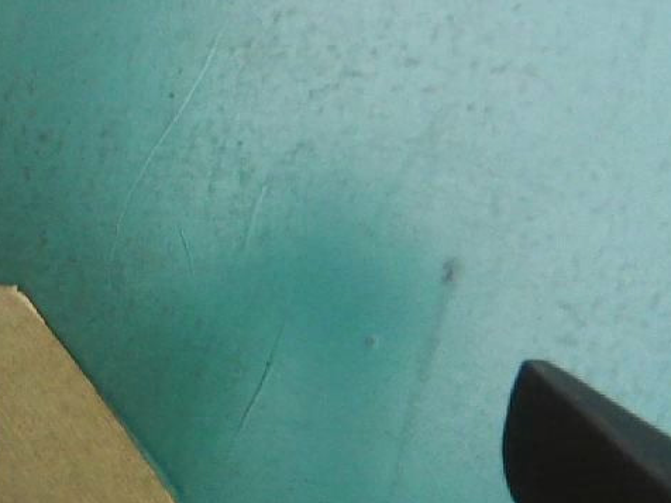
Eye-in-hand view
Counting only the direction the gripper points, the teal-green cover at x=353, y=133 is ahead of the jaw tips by 14.2 cm.
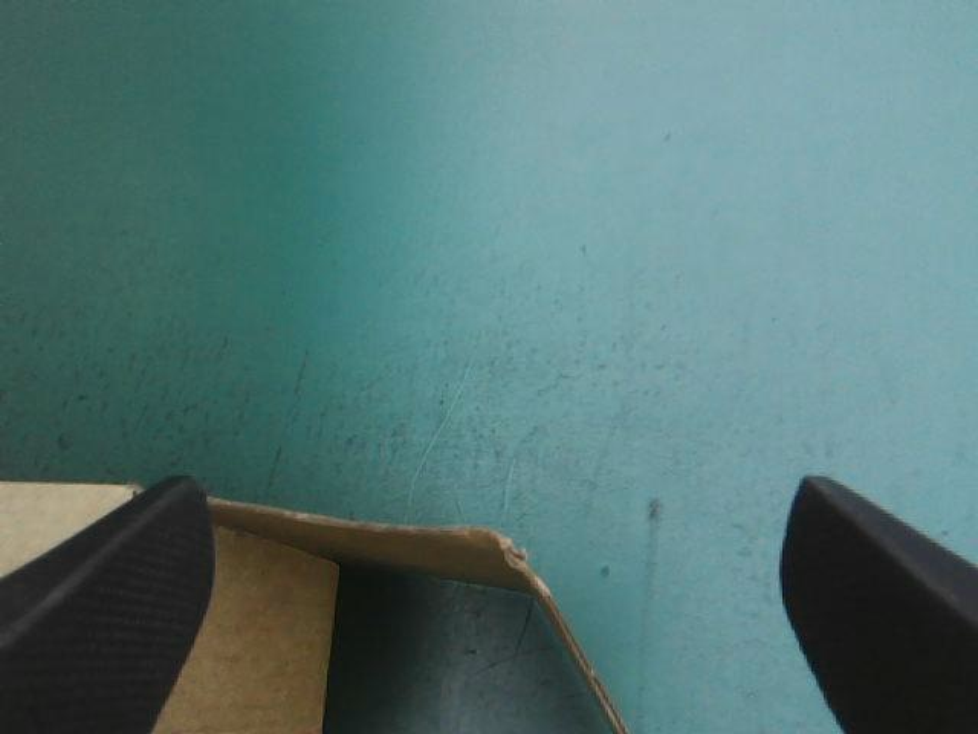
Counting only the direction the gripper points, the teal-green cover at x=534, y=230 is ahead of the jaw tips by 32.2 cm.
